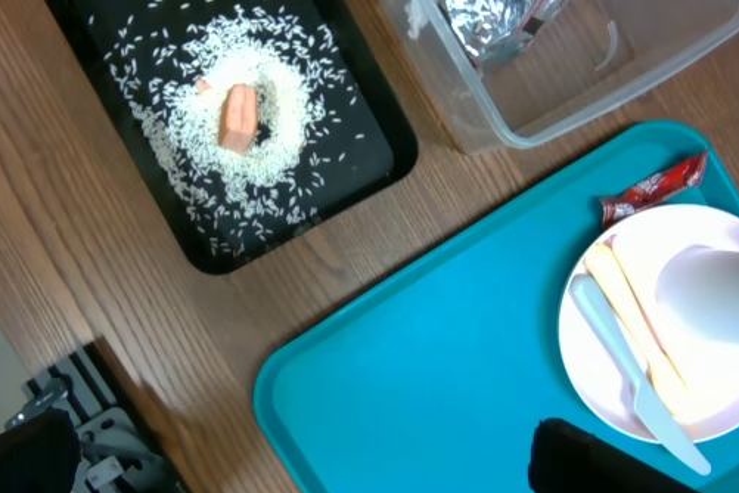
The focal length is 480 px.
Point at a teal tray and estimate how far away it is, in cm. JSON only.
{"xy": [407, 396], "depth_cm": 38.8}
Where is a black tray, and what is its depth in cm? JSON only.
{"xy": [384, 154], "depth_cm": 37.8}
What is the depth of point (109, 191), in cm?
37.9
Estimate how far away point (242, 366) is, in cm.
38.9
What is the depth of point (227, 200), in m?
0.38
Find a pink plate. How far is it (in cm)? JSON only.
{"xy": [727, 371], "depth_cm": 37.8}
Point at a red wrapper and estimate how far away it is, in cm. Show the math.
Pixel: (682, 177)
Opposite edges: (604, 213), (706, 166)
Span in pixels = √((706 − 604)² + (213 − 166)²) = 112 px
Actual span ≈ 8.2 cm
Depth = focal length × actual span / span in pixels = 480 × 8.2 / 112 = 35.1 cm
